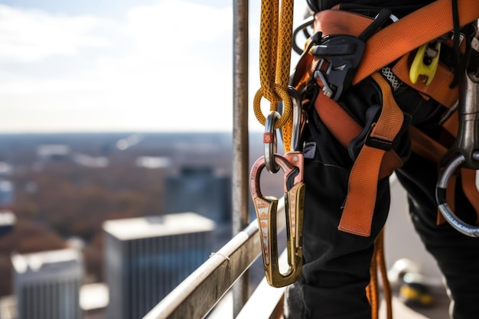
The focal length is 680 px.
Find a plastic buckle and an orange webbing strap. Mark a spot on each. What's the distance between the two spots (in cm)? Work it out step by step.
Plastic buckle: pixel (340, 60), depth: about 113.0 cm
Orange webbing strap: pixel (370, 167), depth: about 109.8 cm
Difference in the image plane: about 18.3 cm
Depth difference = 113.0 - 109.8 = 3.2 cm
Distance = sqrt(difference in the image plane^2 + depth difference^2) = sqrt(18.3^2 + 3.2^2) = 18.6 cm
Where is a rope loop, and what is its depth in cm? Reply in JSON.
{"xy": [274, 105], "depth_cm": 110.7}
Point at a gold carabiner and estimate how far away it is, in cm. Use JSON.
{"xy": [270, 217], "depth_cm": 107.7}
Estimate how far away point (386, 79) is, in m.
1.15
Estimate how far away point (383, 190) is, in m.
1.16
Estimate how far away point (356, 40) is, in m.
1.13
